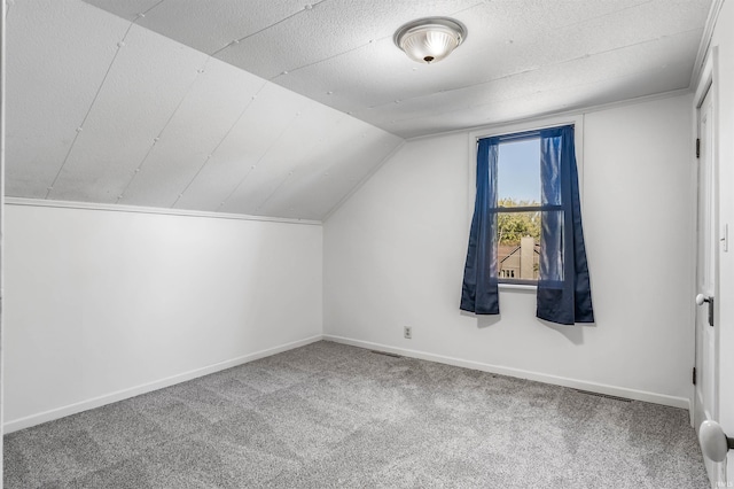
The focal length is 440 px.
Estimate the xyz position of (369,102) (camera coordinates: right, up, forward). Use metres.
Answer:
(0.02, 1.01, 3.10)

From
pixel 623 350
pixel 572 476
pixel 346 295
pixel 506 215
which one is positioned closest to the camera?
pixel 572 476

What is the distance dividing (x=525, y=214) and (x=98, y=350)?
10.9 feet

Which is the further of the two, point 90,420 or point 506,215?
point 506,215

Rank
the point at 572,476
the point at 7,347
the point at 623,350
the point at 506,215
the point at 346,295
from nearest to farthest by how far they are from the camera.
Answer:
the point at 572,476 < the point at 7,347 < the point at 623,350 < the point at 506,215 < the point at 346,295

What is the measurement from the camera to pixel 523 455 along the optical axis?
2312mm

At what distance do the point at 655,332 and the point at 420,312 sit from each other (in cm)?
183

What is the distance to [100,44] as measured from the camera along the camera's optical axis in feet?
6.54

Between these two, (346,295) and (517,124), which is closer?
(517,124)

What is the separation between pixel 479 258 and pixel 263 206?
197cm

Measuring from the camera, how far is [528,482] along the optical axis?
6.77 ft

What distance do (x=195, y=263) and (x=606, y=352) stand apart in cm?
322

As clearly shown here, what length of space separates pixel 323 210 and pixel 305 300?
3.16ft

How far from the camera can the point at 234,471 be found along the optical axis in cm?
215

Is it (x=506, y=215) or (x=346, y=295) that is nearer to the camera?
(x=506, y=215)

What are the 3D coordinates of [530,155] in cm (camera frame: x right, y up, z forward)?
(138, 75, 366)

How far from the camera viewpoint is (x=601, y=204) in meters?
3.20

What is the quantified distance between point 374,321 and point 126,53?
10.2 ft

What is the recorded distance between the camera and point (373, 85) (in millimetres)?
2777

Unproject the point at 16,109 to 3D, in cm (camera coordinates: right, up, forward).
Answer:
(-167, 64, 208)

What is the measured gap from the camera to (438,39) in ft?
6.87

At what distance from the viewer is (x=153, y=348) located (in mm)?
3254

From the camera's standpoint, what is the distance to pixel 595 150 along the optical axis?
10.5 feet
